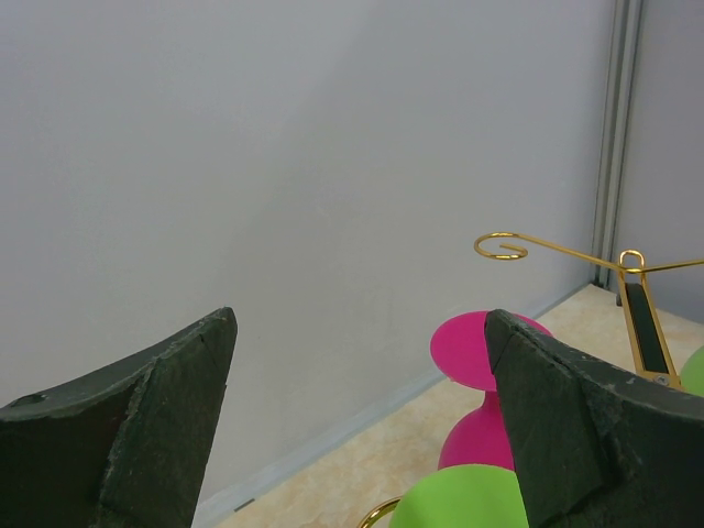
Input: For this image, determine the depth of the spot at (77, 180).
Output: 35 centimetres
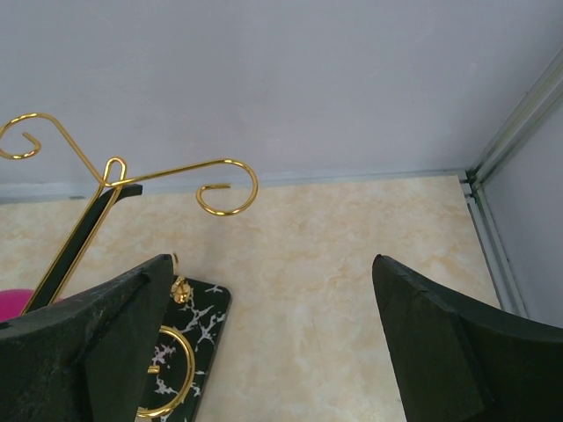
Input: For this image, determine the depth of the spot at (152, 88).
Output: 45 centimetres
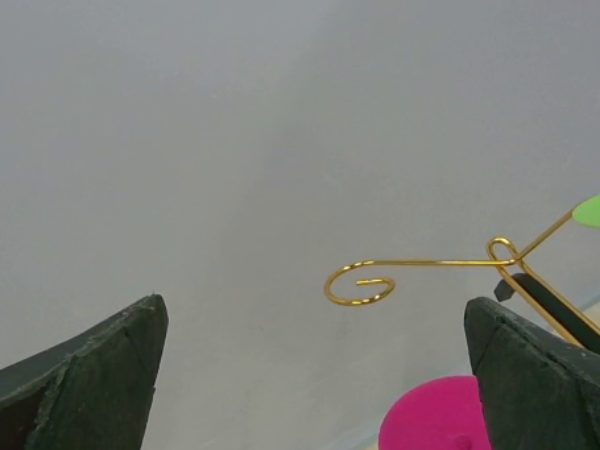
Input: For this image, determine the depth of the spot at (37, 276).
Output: 41 centimetres
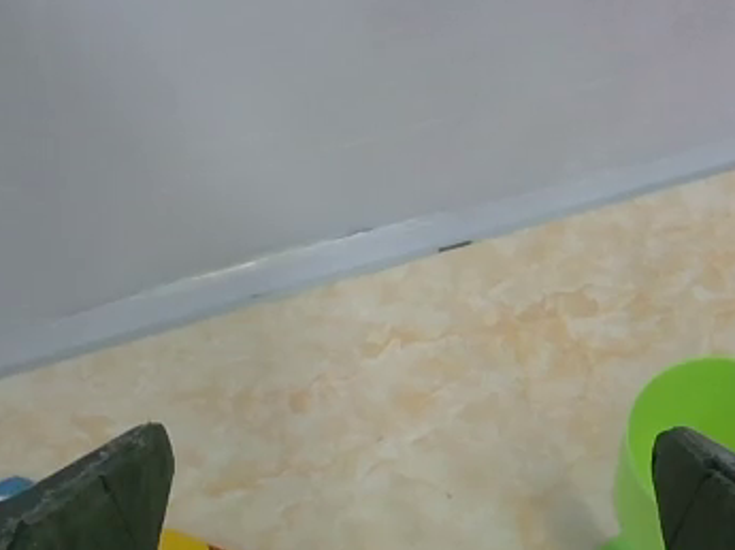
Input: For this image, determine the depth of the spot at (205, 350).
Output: 57 centimetres
